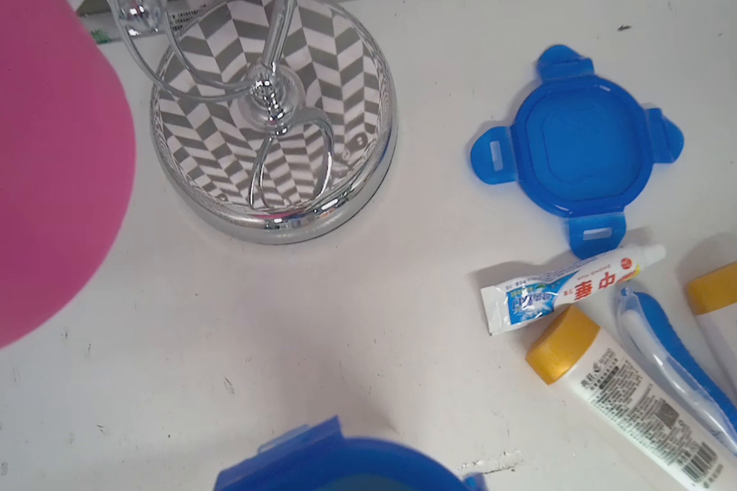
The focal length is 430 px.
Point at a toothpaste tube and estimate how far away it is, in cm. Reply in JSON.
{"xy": [521, 300], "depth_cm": 24.5}
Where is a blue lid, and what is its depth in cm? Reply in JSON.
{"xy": [581, 145], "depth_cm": 25.8}
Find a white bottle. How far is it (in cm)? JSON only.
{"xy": [735, 300], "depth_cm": 23.5}
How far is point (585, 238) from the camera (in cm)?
25.5
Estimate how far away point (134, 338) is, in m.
0.254
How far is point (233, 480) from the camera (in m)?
0.104
